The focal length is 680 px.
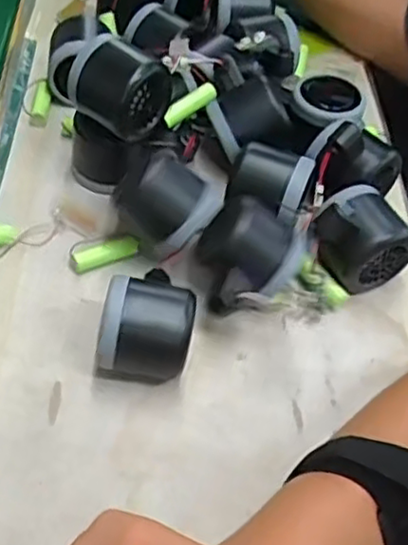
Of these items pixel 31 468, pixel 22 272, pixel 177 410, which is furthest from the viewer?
pixel 22 272

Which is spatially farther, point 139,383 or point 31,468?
point 139,383

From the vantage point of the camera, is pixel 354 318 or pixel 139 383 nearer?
pixel 139 383

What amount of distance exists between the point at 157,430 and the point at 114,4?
1.428 feet

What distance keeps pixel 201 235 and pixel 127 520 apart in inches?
10.59

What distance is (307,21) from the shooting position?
2.415ft

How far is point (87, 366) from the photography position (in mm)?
432

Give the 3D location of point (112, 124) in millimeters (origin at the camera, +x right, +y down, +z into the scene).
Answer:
(-66, -105, 495)

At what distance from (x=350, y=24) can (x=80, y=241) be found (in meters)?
0.401

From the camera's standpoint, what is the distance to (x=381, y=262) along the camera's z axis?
482 millimetres

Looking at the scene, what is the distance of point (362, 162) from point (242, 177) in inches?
3.46

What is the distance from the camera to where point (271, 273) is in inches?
18.15

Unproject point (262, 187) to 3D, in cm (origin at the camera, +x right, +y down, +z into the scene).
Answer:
(4.3, -6.2, 52.1)

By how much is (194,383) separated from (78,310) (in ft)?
0.320

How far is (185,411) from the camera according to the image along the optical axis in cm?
42.1

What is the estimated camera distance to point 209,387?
0.434 metres

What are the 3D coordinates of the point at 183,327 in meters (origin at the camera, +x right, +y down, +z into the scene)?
(-0.013, 0.033, 0.415)

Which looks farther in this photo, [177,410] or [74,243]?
[74,243]

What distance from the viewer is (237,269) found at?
44.5cm

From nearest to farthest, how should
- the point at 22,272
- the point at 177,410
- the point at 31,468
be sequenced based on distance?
the point at 31,468 < the point at 177,410 < the point at 22,272

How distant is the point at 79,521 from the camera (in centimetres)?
36.4

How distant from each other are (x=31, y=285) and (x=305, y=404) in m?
0.205

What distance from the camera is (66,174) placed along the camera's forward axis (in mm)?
559
